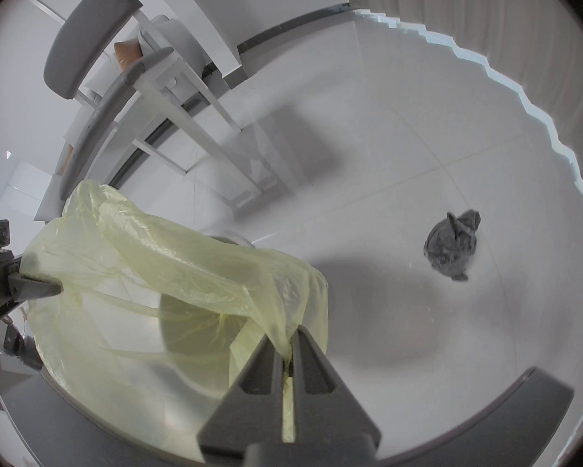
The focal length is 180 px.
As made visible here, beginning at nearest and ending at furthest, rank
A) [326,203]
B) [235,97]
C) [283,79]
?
[326,203], [283,79], [235,97]

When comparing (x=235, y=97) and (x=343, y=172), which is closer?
(x=343, y=172)

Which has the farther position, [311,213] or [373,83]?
[373,83]

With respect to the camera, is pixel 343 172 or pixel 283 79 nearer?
pixel 343 172

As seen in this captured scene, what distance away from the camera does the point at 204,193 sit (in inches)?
25.47

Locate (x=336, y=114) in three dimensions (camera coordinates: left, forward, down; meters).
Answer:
(-0.157, 0.531, -0.402)

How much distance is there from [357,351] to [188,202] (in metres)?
0.77

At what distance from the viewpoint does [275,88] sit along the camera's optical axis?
720mm

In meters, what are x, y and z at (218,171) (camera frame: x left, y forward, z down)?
(0.290, 0.658, -0.249)

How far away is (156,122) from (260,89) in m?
0.74

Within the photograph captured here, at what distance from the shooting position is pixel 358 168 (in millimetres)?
446

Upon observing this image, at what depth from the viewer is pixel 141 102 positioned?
0.20 m

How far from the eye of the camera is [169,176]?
820 mm

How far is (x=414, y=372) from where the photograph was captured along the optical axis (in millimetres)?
268

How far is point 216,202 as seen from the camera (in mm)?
605

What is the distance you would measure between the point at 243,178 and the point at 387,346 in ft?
1.71

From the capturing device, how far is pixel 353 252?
393 millimetres

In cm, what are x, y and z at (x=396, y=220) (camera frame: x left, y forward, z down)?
(-24.0, 37.6, -3.1)

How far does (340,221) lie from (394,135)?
0.31 meters

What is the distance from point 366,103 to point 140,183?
1.39 meters

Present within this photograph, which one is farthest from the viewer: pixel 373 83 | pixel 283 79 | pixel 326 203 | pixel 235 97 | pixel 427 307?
pixel 235 97

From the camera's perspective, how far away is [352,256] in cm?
39.1

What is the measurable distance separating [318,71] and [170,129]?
112.0cm
